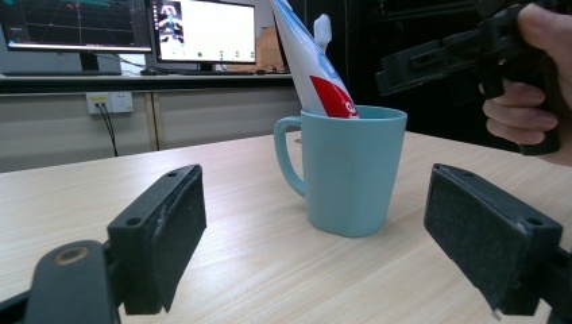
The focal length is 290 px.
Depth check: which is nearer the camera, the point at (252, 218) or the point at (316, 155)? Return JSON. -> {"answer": "point at (316, 155)"}
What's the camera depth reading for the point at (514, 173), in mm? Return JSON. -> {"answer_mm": 399}
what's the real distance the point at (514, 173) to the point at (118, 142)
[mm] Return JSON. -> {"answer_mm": 1421}
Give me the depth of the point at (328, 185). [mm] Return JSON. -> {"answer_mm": 237}
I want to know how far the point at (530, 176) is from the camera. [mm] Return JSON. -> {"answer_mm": 388}
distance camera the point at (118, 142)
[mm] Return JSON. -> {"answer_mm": 1320}
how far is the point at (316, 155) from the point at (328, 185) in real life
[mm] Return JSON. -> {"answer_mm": 28}
